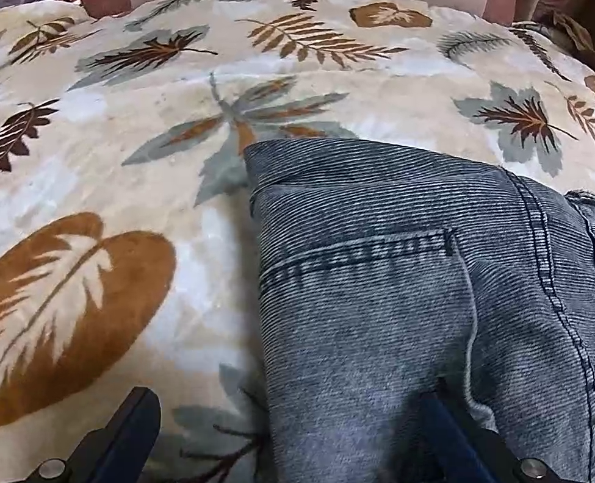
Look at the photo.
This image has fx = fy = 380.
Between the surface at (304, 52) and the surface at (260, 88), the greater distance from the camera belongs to the surface at (304, 52).
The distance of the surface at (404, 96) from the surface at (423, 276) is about 0.235 m.
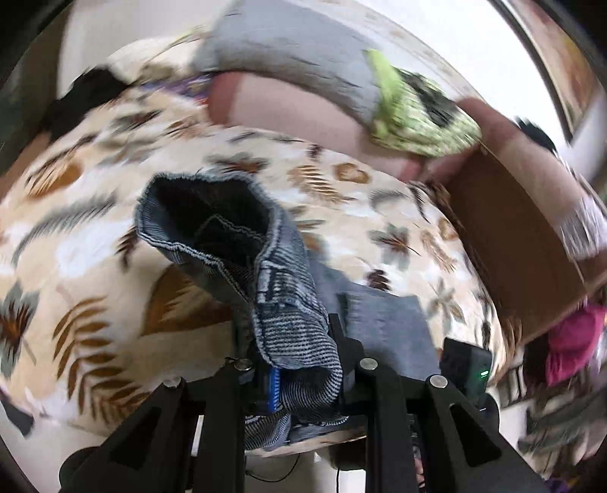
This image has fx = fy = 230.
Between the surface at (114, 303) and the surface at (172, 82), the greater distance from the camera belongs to the surface at (172, 82).
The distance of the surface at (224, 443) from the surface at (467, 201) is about 0.986 m.
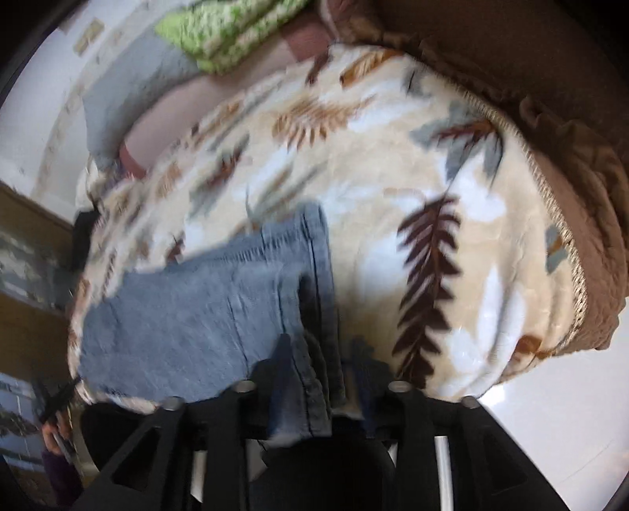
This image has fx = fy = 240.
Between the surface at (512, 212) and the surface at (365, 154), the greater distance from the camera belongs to the surface at (365, 154).
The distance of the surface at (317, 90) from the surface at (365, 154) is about 0.224 m.
